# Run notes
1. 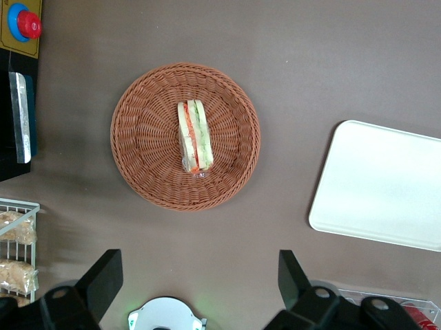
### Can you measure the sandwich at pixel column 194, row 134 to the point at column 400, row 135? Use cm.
45.8

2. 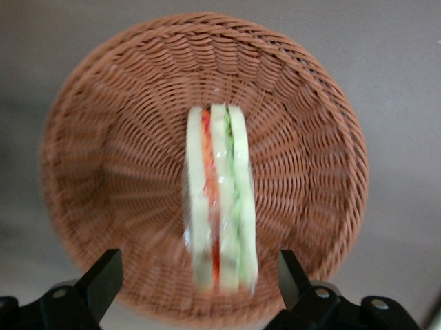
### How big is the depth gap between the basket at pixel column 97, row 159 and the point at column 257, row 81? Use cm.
3.8

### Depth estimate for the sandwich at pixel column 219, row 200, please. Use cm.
19.2

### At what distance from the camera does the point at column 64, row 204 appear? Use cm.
26.2

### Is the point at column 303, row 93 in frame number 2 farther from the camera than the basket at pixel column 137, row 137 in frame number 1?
no

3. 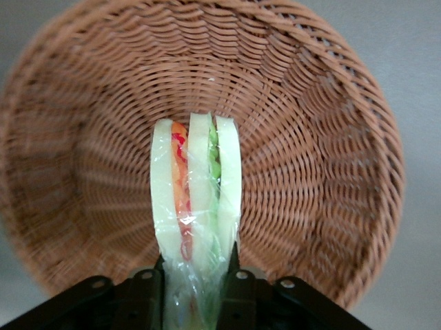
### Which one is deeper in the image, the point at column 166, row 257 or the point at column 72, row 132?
point at column 72, row 132

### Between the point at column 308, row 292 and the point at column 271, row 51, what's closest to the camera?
point at column 308, row 292

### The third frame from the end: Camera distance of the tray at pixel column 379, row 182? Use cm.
61.7

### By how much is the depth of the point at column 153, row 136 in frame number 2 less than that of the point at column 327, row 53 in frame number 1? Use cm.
27.3

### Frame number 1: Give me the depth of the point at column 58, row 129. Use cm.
56.7

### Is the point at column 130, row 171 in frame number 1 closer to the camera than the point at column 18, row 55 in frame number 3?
no

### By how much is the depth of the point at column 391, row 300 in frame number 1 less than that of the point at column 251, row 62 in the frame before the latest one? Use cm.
12.8

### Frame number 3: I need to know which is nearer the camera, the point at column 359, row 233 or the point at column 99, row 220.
point at column 359, row 233

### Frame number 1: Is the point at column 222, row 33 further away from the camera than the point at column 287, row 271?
yes

